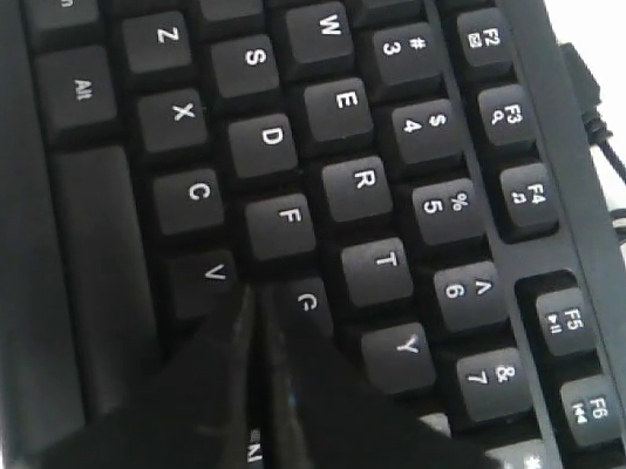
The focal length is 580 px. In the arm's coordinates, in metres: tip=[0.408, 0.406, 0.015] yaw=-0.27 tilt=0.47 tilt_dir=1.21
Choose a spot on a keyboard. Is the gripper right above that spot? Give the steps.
Keyboard: at (329, 120)
Where the gripper would land: (255, 353)
Gap right in the image ≈ 0.017 m
Gap up in the image ≈ 0.052 m
Image right, in the arm's axes = (cos(yaw), sin(yaw)) = (cos(-0.27), sin(-0.27)) = (0.964, -0.267)
Image up, in the arm's axes = (-sin(yaw), cos(yaw)) = (0.267, 0.964)
Move = gap right × image right + gap up × image up = 0.017 × (0.964, -0.267) + 0.052 × (0.267, 0.964) = (0.030, 0.046) m
Target = tip + move = (0.408, 0.406) + (0.030, 0.046) = (0.438, 0.452) m
Distance to move = √(0.030² + 0.046²) = 0.055 m
Lined up (within 0.02 m)? 0.055 ≥ 0.02, so no
